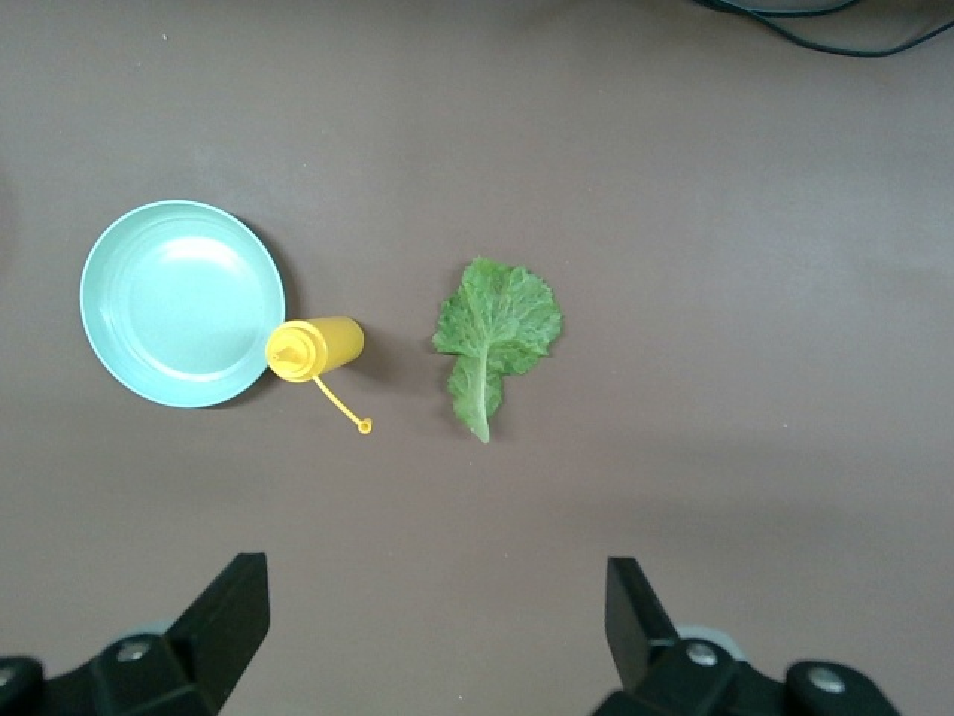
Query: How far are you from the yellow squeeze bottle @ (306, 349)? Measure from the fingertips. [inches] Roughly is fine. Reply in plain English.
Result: The yellow squeeze bottle @ (306, 349) is located 12 inches from the end effector's fingertips.
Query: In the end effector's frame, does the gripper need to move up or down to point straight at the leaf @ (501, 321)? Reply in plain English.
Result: In gripper coordinates, the vertical direction toward the leaf @ (501, 321) is up.
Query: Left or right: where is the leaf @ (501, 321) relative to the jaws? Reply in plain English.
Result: To grasp the leaf @ (501, 321), the jaws have to slide right.
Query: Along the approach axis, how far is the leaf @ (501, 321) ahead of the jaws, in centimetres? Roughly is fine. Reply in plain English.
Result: For the fingertips to be even with the leaf @ (501, 321), the arm must advance 40 centimetres.
